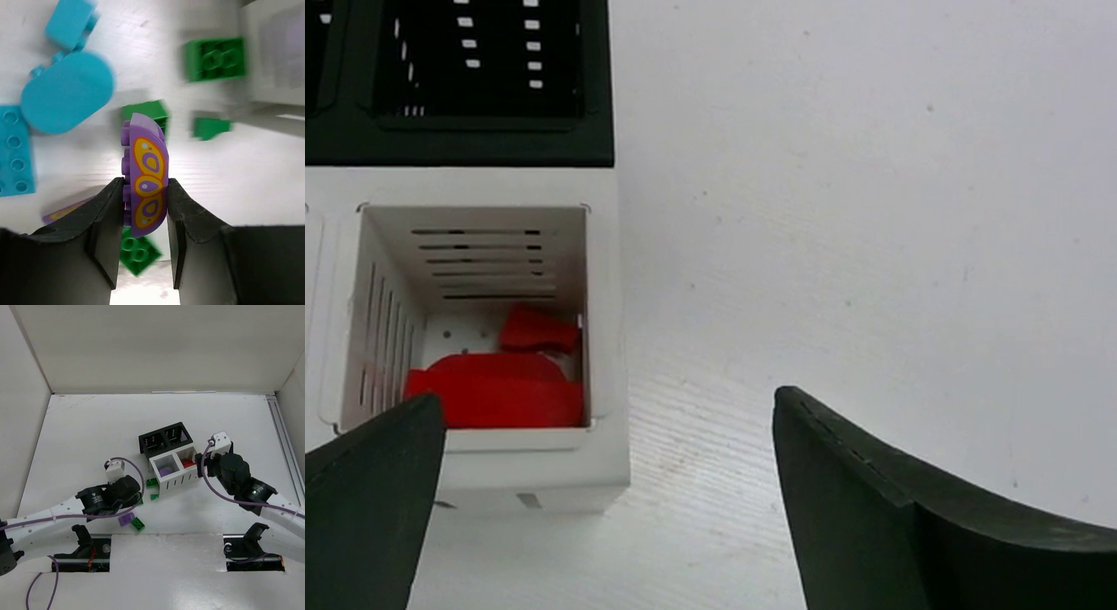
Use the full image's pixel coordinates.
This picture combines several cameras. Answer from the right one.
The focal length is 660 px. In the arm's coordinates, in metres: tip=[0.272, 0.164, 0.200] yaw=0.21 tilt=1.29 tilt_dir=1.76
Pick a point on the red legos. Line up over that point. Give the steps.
Red legos: at (499, 385)
Spot straight below the gripper: (599, 452)
Gap right in the image: about -0.035 m
Gap up in the image: about 0.032 m
Image right, in the arm's axes = (cos(yaw), sin(yaw)) = (cos(0.21), sin(0.21)) = (0.978, 0.208)
Image up, in the arm's axes = (-sin(yaw), cos(yaw)) = (-0.208, 0.978)
Move = gap right * image right + gap up * image up = -0.035 * (0.978, 0.208) + 0.032 * (-0.208, 0.978) = (-0.041, 0.024) m
Target = tip + move = (0.272, 0.164) + (-0.041, 0.024) = (0.231, 0.188) m
Length of the move = sqrt((-0.041)^2 + 0.024^2) = 0.048 m
Lined up before moving (within 0.02 m)? 0.048 >= 0.02, so no
